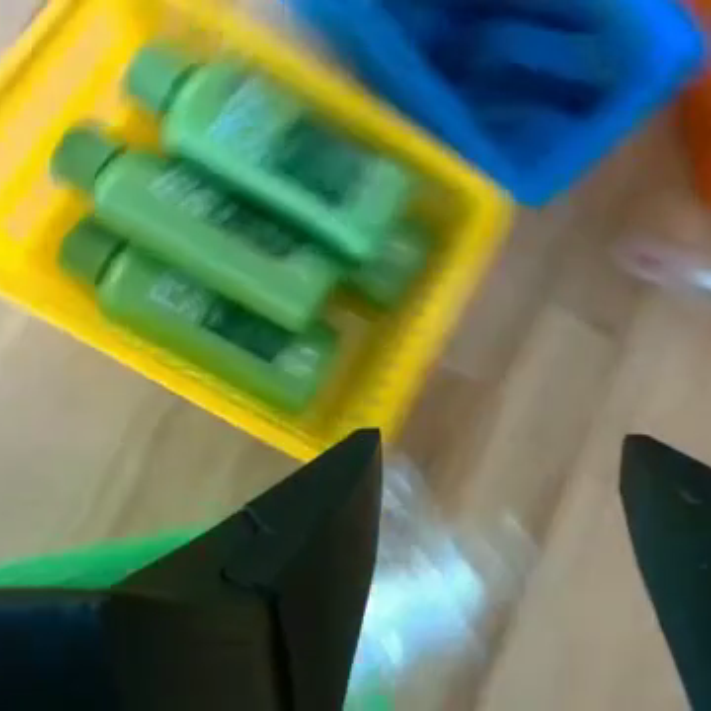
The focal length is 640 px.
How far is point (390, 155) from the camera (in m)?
0.191
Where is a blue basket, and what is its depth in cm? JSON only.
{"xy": [589, 60], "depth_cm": 25.1}
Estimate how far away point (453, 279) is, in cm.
19.2
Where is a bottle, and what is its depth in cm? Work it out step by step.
Pixel: (273, 362)
Edge pixels: (60, 258), (325, 376)
Size in pixels = sqrt((325 - 60)**2 + (376 - 258)**2) = 290 px
Real size ~ 7.7 cm
Distance = focal length * real size / size in pixels = 640 * 7.7 / 290 = 17.0 cm
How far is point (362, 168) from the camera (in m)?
0.186
